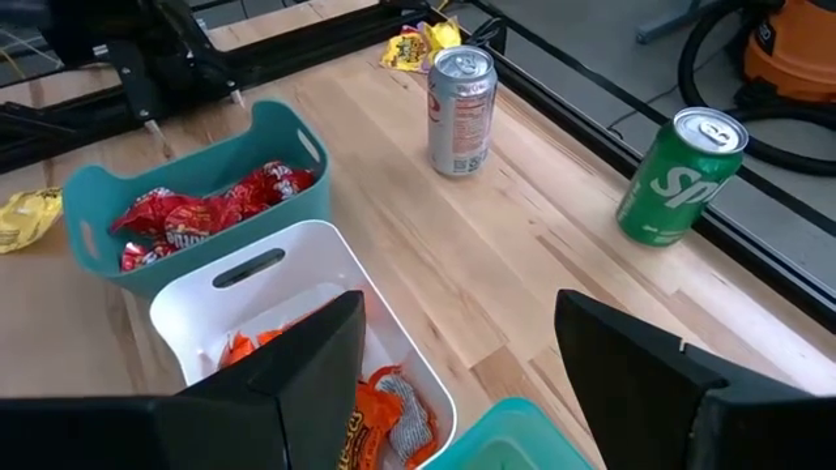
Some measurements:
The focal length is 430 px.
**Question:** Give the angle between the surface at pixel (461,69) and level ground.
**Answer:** 1 degree

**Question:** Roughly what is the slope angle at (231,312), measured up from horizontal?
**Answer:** 82 degrees

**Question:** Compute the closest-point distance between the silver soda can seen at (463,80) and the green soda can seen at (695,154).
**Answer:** 14 centimetres

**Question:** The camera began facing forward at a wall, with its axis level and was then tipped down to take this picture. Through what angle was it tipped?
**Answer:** 53 degrees

